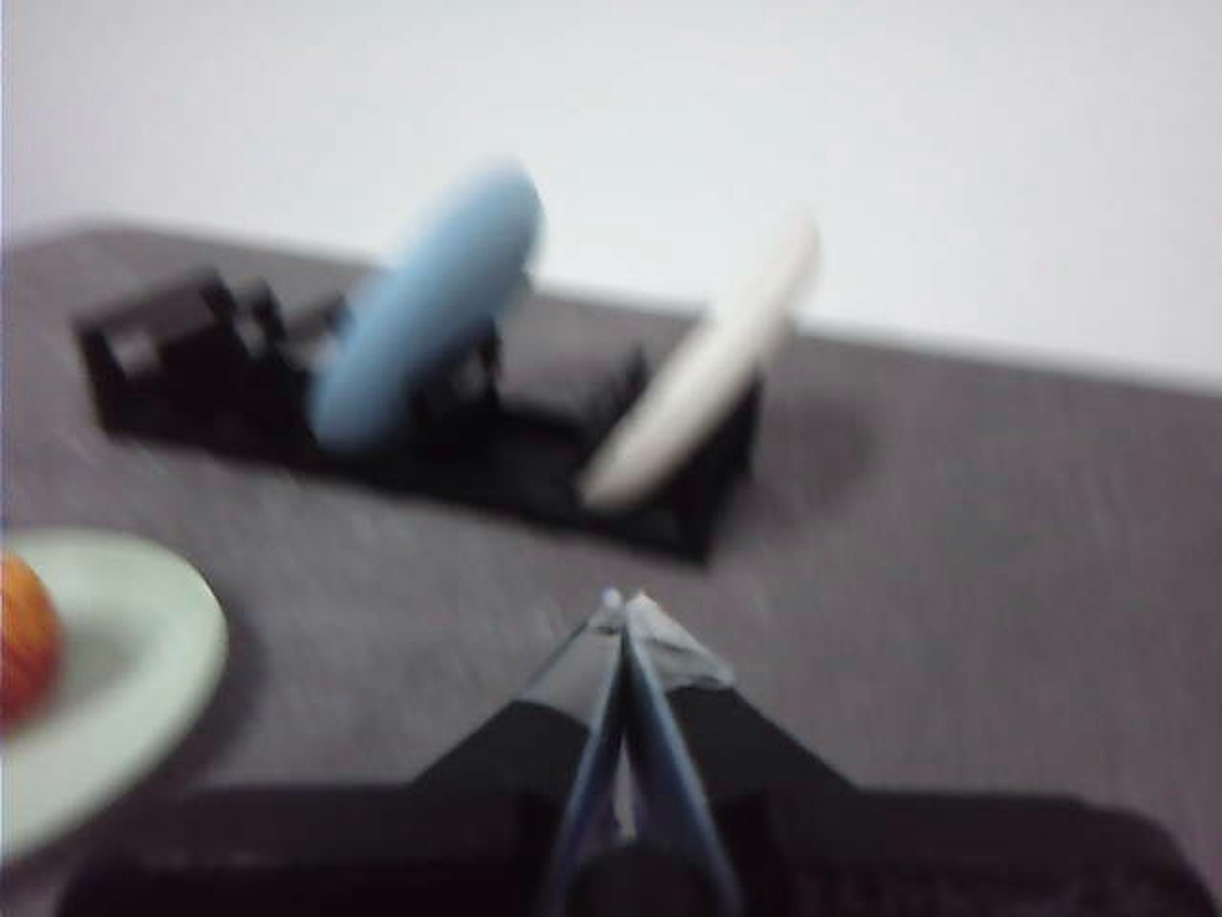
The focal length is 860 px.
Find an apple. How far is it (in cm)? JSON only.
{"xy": [23, 640], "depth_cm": 32.5}
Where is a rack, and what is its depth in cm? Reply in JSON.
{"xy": [212, 373], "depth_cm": 55.4}
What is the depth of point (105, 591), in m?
0.408
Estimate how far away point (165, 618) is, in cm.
39.5
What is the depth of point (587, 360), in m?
0.710
